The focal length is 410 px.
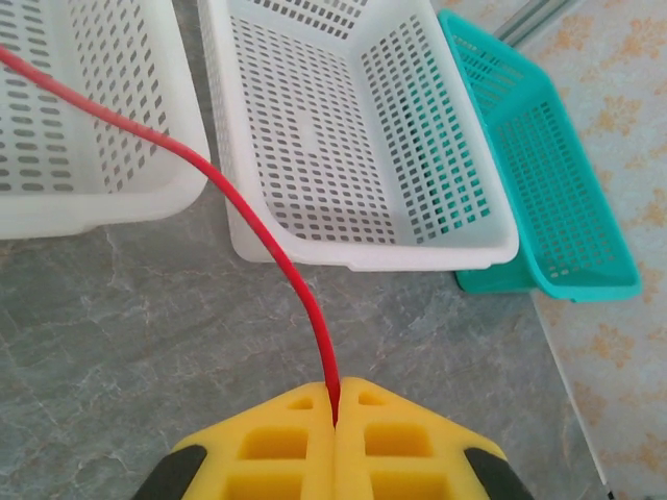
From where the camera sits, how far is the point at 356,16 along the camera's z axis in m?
0.467

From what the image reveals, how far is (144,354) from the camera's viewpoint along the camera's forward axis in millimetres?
253

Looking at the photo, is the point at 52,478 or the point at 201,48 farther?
the point at 201,48

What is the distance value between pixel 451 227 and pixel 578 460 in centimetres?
32.2

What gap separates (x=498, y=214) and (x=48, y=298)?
0.350m

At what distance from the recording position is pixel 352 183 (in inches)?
16.28

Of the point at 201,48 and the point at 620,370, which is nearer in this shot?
the point at 201,48

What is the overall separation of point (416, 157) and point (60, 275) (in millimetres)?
336

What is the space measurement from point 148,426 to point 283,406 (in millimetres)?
203

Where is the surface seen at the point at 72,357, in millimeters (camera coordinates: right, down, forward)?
(-146, 61, 231)

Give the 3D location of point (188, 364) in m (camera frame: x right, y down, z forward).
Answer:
(-0.091, 0.074, 0.265)

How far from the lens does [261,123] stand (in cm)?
37.3

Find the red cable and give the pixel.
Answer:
(266, 234)

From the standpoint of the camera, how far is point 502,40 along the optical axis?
2.109 ft

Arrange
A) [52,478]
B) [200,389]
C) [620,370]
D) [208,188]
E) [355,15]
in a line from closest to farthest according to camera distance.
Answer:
[52,478]
[200,389]
[208,188]
[355,15]
[620,370]

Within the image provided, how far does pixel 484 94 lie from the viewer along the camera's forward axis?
1.975 ft

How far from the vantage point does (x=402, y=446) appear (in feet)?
0.237

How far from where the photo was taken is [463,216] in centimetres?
39.3
